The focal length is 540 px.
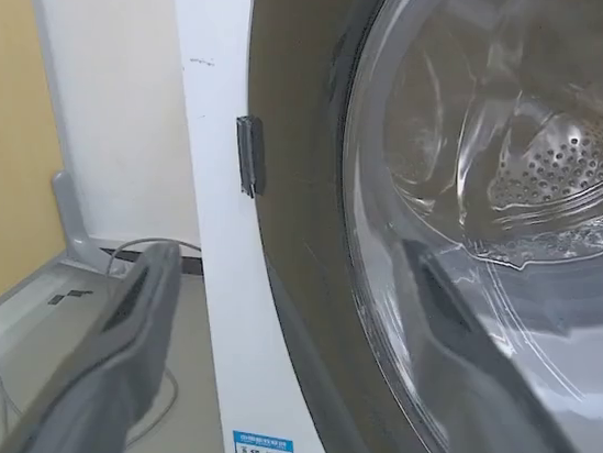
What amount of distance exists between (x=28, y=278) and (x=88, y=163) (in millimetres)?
259

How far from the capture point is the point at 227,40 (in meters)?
0.40

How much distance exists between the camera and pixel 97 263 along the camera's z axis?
1.14 m

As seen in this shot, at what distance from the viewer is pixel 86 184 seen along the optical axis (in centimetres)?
112.6

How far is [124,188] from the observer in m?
1.11

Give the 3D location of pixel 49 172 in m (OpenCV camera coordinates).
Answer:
(-0.498, -0.107, 1.046)

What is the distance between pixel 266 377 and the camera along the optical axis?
0.54 metres

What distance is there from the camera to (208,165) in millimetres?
444

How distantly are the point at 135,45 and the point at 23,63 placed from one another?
0.20 m

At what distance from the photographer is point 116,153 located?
1.08 meters

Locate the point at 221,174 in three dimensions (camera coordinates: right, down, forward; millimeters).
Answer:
(-68, -43, 444)

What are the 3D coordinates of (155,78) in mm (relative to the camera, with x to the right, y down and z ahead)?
(-272, -273, 983)

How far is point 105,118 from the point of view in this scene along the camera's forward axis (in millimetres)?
1043

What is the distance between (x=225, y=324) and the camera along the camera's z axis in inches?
20.35
